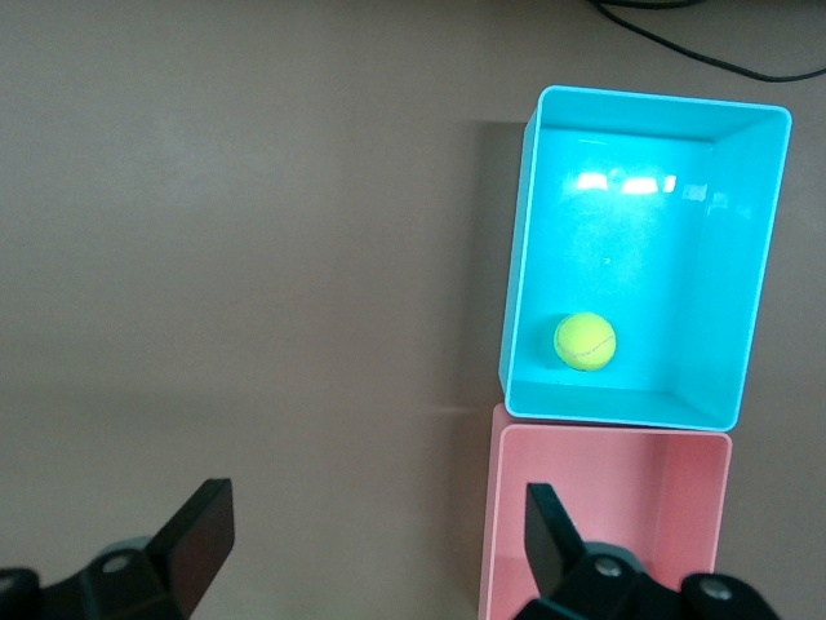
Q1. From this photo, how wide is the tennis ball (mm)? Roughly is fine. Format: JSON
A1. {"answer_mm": 64}

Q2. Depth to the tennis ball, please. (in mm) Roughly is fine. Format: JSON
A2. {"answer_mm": 541}

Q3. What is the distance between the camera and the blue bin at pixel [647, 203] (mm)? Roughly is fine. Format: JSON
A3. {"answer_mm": 580}

